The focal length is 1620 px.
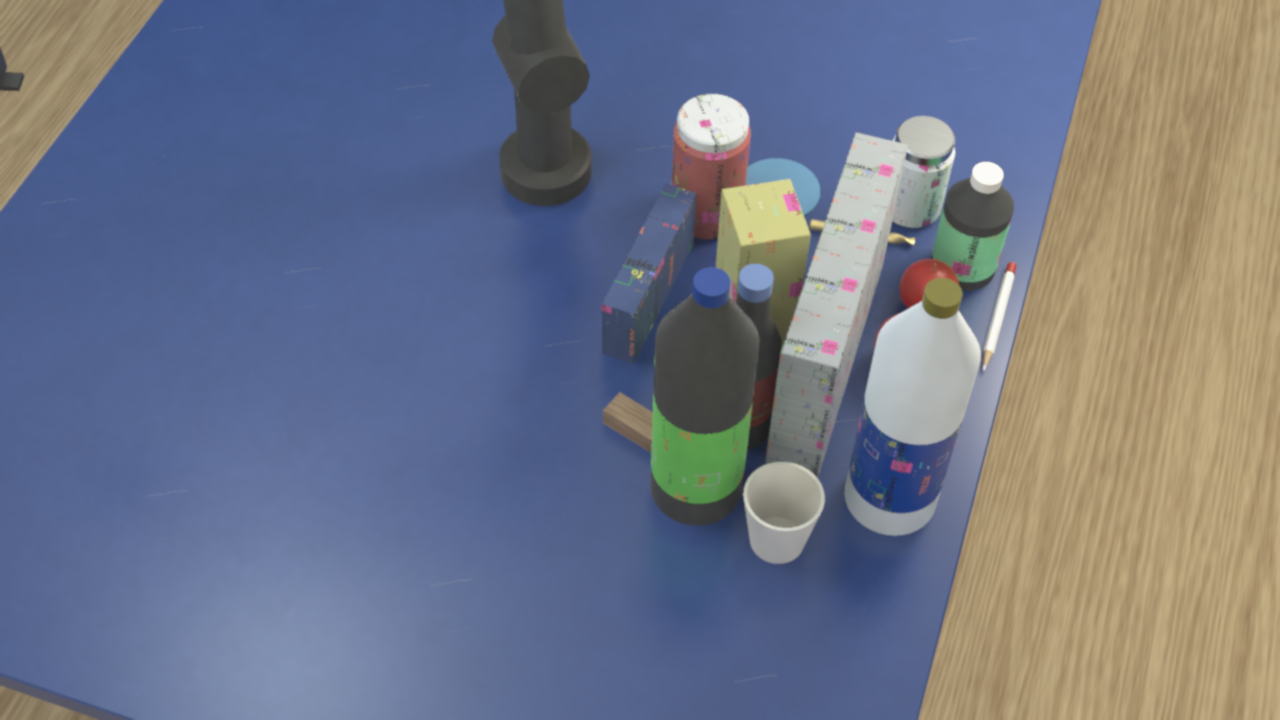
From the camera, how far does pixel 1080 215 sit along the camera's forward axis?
272.7cm

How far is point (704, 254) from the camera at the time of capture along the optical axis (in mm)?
1734

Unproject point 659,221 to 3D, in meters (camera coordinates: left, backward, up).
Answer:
(-0.020, -1.651, 0.141)

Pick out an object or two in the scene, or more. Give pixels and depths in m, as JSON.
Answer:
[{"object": "block", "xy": [630, 420], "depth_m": 1.578}, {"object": "cup", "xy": [782, 507], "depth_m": 1.526}]

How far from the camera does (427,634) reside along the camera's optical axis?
1463mm

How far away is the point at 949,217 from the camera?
1646 millimetres

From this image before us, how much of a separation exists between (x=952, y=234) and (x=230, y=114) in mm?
822

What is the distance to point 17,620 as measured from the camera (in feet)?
4.810

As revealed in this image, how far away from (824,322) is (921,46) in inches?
24.22

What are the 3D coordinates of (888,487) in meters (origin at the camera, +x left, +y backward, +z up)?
(-0.225, -1.469, -0.115)

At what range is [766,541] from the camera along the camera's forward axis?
1473mm

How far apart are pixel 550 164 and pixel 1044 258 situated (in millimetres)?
1198

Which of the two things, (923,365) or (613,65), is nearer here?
(923,365)

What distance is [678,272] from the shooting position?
1.714 m

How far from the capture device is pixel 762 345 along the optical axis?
1464mm

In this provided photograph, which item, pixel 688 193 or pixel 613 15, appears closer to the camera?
pixel 688 193

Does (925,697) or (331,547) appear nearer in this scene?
(331,547)

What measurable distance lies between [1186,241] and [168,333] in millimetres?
1741
